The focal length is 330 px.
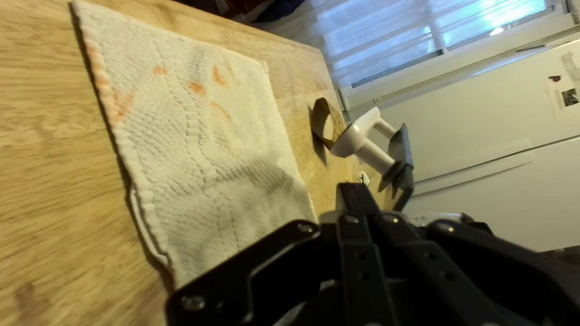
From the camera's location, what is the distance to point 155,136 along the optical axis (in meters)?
0.210

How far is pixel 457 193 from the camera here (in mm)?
1516

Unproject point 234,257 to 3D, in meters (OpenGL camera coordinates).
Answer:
(-0.018, -0.029, -0.104)

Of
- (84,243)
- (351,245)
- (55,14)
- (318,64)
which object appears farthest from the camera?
(318,64)

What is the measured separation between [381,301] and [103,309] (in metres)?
0.139

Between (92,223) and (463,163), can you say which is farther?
(463,163)

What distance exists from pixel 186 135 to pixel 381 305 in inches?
7.82

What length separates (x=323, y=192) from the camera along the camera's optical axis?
1.689ft

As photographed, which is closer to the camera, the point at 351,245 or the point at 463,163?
the point at 351,245

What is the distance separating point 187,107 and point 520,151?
61.74 inches

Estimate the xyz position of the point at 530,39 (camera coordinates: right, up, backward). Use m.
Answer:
(1.213, 0.645, -1.697)

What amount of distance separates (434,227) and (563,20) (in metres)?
2.144

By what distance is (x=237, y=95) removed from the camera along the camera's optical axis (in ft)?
1.097

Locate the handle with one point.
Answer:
(373, 151)

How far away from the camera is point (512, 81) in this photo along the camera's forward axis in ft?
4.466

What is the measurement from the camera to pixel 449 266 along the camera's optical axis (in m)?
0.093

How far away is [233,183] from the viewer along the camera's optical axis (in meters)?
0.278

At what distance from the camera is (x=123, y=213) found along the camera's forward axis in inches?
7.06
